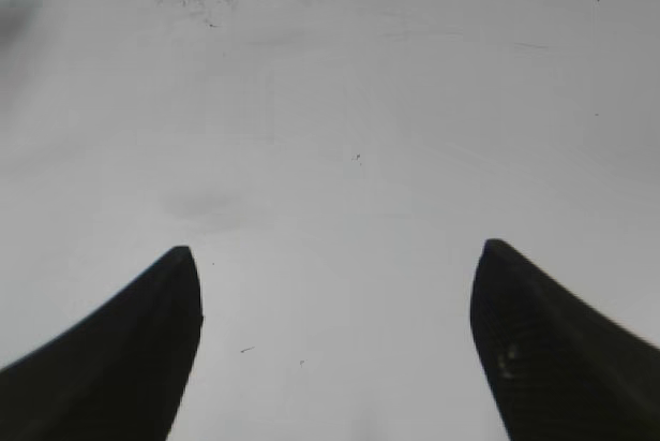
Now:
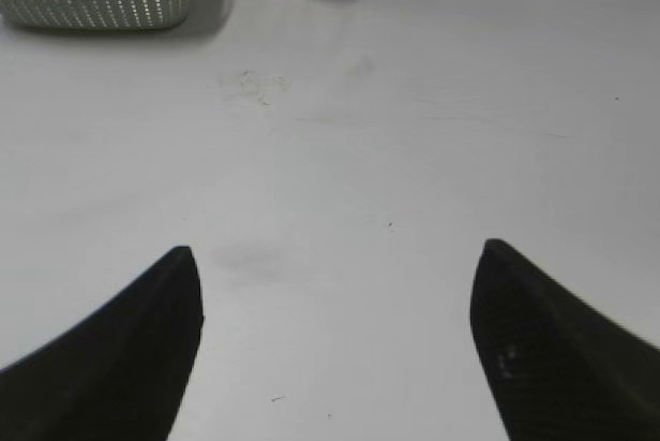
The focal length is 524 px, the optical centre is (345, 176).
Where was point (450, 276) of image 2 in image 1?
[421, 206]
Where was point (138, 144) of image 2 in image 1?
[73, 81]
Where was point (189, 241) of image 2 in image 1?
[141, 189]
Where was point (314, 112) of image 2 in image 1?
[268, 32]
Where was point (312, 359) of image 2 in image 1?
[282, 304]
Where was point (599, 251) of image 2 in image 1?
[573, 169]
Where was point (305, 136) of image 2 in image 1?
[260, 62]
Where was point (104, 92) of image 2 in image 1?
[27, 22]
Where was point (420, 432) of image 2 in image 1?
[395, 367]
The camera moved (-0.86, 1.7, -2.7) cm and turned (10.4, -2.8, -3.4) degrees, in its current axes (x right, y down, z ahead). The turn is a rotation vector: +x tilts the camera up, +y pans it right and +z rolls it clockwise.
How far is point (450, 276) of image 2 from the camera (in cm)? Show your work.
Same point in image 1: (421, 206)
Lens distortion: small
Without the rotation = (421, 206) rotated by (-10.4, 2.8, 3.4) degrees = (445, 310)
Shift in y = 310 − 276 = 34 px
Pixels from centre = 310 − 176 = 134 px
Depth = (focal length × move down − pixels from centre × move ahead) ÷ shift = (524 × 1.7 − 134 × (-2.7)) ÷ 34 = (890.8 − (-361.8)) ÷ 34 = 1252.6 ÷ 34 = 36.8 cm
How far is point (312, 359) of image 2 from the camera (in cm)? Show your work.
Same point in image 1: (282, 304)
Lens distortion: small
Without the rotation = (282, 304) rotated by (-10.4, 2.8, 3.4) degrees = (294, 406)
Shift in y = 406 − 359 = 47 px
Pixels from centre = 406 − 176 = 230 px
Depth = (focal length × move down − pixels from centre × move ahead) ÷ shift = (524 × 1.7 − 230 × (-2.7)) ÷ 47 = (890.8 − (-621)) ÷ 47 = 1511.8 ÷ 47 = 32.2 cm
